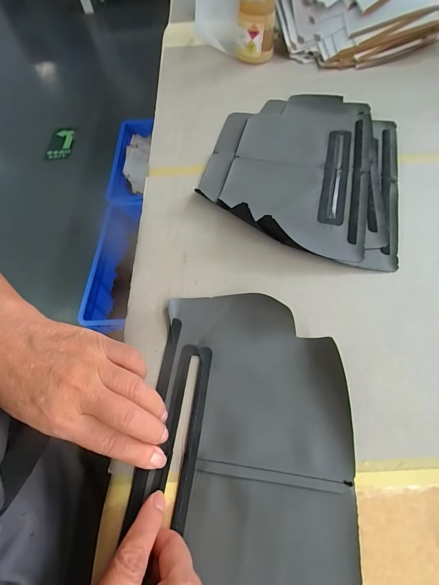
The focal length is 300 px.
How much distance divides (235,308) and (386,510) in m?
0.193

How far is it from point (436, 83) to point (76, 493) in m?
0.741

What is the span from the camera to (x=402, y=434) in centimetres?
24.2

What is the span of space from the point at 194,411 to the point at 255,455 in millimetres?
60

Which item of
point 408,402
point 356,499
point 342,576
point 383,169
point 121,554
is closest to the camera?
point 121,554

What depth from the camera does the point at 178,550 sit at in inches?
7.40

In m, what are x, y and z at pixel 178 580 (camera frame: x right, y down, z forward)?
(-0.023, 0.162, 0.170)

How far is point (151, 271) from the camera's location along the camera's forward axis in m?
0.332

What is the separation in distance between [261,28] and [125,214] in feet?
2.691

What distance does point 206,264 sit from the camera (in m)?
0.329

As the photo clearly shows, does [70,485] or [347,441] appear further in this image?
[70,485]

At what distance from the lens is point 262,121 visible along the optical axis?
1.480 feet

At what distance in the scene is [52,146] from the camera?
5.758 feet

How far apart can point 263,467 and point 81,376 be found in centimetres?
15.3

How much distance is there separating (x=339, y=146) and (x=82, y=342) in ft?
1.312

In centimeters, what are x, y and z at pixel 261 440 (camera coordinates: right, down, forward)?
(3.4, 12.0, 24.4)

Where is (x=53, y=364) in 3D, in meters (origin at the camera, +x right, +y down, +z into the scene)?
(-0.114, 0.049, 0.208)

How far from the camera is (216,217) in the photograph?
0.366 m

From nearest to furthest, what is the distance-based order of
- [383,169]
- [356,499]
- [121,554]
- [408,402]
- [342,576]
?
[121,554], [342,576], [356,499], [408,402], [383,169]

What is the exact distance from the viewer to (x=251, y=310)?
294 millimetres

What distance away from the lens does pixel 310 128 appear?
43.4 centimetres

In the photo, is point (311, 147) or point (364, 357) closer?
point (364, 357)
